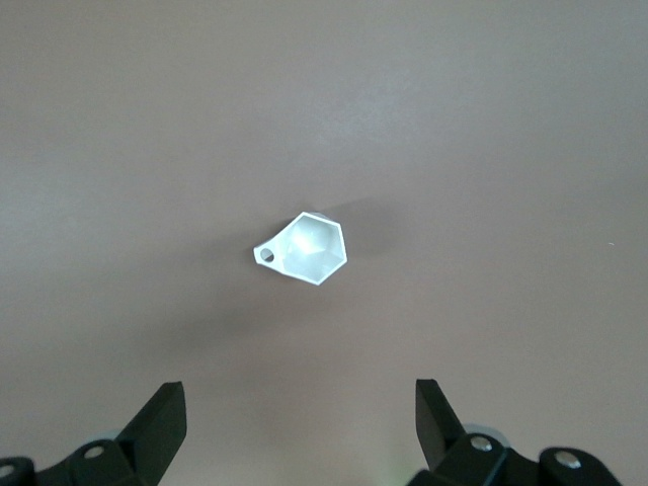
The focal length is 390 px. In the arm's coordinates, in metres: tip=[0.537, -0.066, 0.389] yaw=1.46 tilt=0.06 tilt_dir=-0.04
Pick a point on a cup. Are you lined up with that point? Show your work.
Cup: at (308, 250)
Where the gripper would land: (314, 241)
Offset right in the picture ≈ -0.008 m
Offset up in the picture ≈ -0.012 m
Picture right, in the arm's axes = (cos(yaw), sin(yaw)) = (cos(1.46), sin(1.46)) = (0.111, 0.994)
Picture up, in the arm's axes = (-sin(yaw), cos(yaw)) = (-0.994, 0.111)
Move = offset right × picture right + offset up × picture up = -0.008 × (0.111, 0.994) + (-0.012) × (-0.994, 0.111) = (0.011, -0.009) m
New position = tip + move = (0.537, -0.066) + (0.011, -0.009) = (0.548, -0.075) m
Distance to move = √(0.011² + (-0.009)²) = 0.014 m
Lined up (within 0.02 m)? 0.014 < 0.02, so yes
